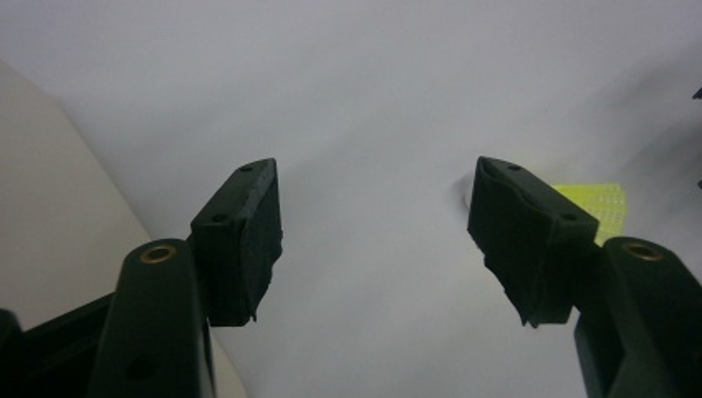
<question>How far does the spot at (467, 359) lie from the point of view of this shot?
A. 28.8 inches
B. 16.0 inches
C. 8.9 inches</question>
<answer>C.</answer>
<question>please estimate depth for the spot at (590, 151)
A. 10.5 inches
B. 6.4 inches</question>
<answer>A.</answer>
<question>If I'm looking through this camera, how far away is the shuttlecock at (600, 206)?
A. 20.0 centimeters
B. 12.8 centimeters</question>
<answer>A.</answer>
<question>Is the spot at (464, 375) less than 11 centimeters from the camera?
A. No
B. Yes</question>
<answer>A.</answer>
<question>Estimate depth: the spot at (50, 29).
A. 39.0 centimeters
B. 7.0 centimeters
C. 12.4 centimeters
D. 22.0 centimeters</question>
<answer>D.</answer>
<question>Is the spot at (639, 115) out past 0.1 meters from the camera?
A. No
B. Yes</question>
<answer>B.</answer>
